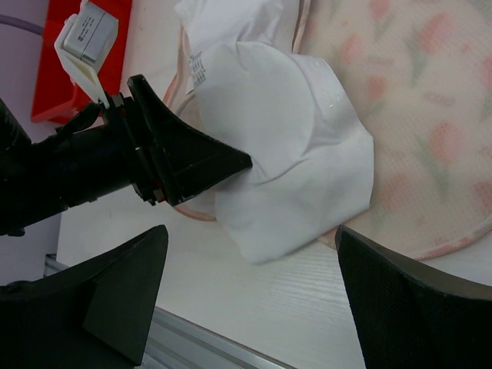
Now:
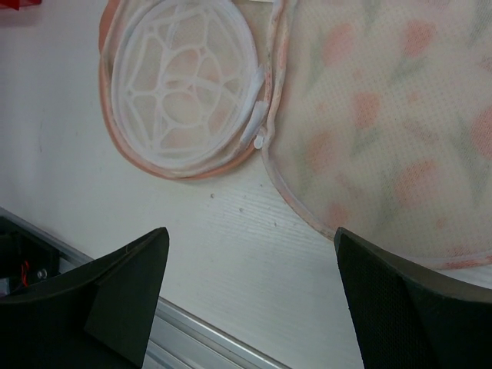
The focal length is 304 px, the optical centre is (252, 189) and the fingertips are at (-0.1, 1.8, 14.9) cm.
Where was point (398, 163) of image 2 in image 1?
[379, 179]
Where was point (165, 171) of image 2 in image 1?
[205, 215]
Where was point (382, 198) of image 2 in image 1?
[371, 208]
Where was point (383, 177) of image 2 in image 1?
[371, 192]
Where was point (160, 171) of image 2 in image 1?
[201, 216]
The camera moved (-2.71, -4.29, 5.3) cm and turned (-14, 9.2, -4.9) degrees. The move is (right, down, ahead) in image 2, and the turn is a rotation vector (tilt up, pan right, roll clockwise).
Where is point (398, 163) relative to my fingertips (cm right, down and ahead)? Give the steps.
Match in image 1: (379, 179)
Lens distortion: small
Without the rotation = (379, 179) rotated by (14, -9.2, 4.9) degrees = (331, 114)
Shift in x = 331 - 398 = -67 px
Pixels from centre = 331 - 252 = 79 px
Depth = (focal length * move right - pixels from centre * move ahead) / shift = (304 * (-2.71) - 79 * 5.3) / (-67) = (-823.84 - 418.7) / (-67) = -1242.54 / (-67) = 18.5 cm
Right of the camera = (x - centre x) * depth / focal length = (398 - 252) * 18.5 / 304 = 8.9 cm
Down from the camera = (y - centre y) * depth / focal length = (163 - 189) * 18.5 / 304 = -1.6 cm
Offset = (right, down, depth) - fingertips = (8.9, -1.6, 18.5) - (-0.1, 1.8, 14.9) = (9.0, -3.4, 3.6) cm
Would the fingertips close on that exact spot? no
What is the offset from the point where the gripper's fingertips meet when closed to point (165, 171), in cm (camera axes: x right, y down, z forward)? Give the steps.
Match in image 1: (205, 215)
Lens distortion: small
Without the rotation = (205, 215) rotated by (14, -9.2, 4.9) degrees = (153, 133)
Shift in y = 133 - 171 = -38 px
Pixels from centre = 133 - 189 = -56 px
Depth = (focal length * move down - pixels from centre * move ahead) / shift = (304 * (-4.29) - (-56) * 5.3) / (-38) = (-1304.16 - (-296.8)) / (-38) = -1007.36 / (-38) = 26.5 cm
Right of the camera = (x - centre x) * depth / focal length = (165 - 252) * 26.5 / 304 = -7.6 cm
Down from the camera = (y - centre y) * depth / focal length = (171 - 189) * 26.5 / 304 = -1.6 cm
Offset = (right, down, depth) - fingertips = (-7.6, -1.6, 26.5) - (-0.1, 1.8, 14.9) = (-7.5, -3.4, 11.6) cm
Would the fingertips close on that exact spot? no
